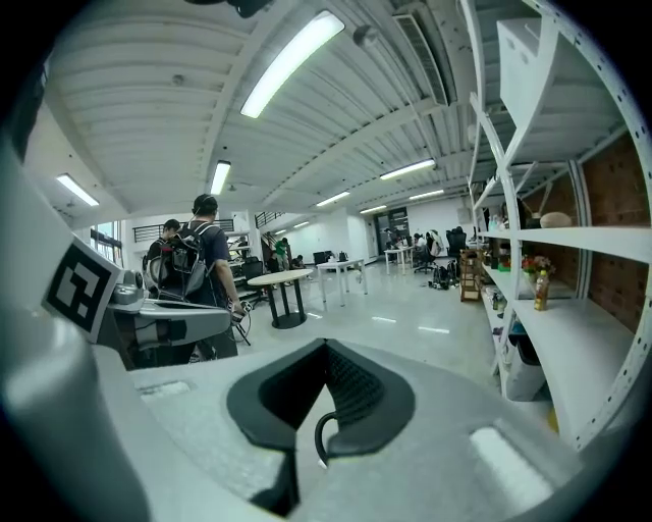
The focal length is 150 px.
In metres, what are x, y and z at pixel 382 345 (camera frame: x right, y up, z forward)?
(0.548, -0.844, 1.412)

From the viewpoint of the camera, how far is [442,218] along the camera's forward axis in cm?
443.7

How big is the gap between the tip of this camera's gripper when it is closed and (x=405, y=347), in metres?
1.613

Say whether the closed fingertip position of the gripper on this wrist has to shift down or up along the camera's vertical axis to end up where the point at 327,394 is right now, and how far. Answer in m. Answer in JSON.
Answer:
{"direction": "down", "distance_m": 0.918}

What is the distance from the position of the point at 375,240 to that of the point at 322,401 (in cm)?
487.0

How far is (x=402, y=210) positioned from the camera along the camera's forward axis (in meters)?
4.725

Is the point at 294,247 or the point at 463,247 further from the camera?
the point at 294,247

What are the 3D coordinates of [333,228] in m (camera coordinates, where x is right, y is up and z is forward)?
(0.160, 1.051, 4.804)

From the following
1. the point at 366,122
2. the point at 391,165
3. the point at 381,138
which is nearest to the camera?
the point at 366,122

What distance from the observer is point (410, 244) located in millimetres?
4723

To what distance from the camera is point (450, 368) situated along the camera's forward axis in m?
0.876

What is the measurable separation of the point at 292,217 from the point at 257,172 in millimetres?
2138

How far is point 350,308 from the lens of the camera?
2.496 m

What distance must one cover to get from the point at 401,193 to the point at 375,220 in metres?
1.306

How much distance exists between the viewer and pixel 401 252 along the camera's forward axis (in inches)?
158.71

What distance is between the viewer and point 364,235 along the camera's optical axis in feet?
16.751

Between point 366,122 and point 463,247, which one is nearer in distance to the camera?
point 366,122

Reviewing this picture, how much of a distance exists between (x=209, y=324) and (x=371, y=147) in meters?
3.418

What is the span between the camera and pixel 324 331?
1866mm

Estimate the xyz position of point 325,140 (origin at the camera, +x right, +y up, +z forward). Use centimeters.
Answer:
(-5.2, 203.2, 217.8)

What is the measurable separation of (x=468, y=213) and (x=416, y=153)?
3.329 meters

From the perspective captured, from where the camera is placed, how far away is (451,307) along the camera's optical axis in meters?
1.813

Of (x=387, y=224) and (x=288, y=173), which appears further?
(x=387, y=224)

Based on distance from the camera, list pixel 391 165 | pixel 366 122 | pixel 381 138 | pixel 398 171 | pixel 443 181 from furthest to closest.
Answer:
pixel 443 181, pixel 391 165, pixel 398 171, pixel 381 138, pixel 366 122

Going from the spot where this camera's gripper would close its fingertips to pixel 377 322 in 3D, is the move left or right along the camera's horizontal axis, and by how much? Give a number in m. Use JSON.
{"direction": "right", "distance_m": 0.643}

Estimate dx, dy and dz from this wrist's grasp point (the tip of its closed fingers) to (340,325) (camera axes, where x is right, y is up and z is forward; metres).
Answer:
(0.169, -0.794, 1.856)

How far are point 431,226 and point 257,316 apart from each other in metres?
5.622
